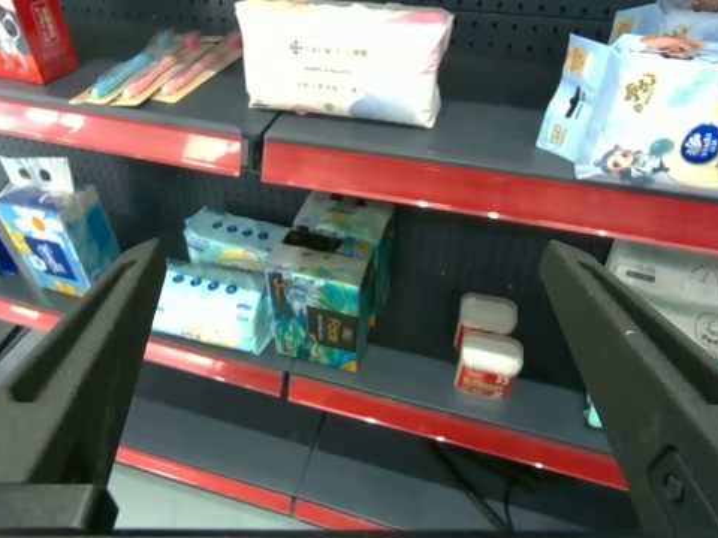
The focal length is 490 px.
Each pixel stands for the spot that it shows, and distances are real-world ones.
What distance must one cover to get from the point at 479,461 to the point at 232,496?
0.502 m

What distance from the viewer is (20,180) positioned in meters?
0.712

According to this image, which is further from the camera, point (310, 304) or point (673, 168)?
point (310, 304)

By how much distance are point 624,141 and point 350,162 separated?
22.7 cm

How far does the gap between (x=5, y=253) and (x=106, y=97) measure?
1.562 feet

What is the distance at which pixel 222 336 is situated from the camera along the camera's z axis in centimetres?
71.8

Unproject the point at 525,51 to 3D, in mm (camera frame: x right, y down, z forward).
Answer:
(208, -272, 636)

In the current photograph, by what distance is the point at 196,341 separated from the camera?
73.8 centimetres

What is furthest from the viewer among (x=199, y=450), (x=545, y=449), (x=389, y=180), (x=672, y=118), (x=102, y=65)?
(x=199, y=450)

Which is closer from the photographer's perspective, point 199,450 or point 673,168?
point 673,168

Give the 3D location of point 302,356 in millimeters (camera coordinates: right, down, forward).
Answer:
(-86, 134, 735)

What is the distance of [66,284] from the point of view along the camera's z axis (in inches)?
30.17

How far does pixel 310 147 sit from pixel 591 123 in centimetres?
24.7

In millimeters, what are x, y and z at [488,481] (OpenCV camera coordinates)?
(256, 426, 988)

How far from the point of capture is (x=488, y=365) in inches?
27.17

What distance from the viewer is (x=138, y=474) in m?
1.016

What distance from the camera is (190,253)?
81.1cm

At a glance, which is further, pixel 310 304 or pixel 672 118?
pixel 310 304

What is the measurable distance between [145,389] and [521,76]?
941 mm

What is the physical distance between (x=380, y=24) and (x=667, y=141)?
0.256m

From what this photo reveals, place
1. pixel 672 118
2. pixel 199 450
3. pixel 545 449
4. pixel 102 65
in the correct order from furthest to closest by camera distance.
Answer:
pixel 199 450 → pixel 545 449 → pixel 102 65 → pixel 672 118

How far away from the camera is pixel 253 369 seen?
2.376ft

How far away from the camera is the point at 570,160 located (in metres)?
0.467
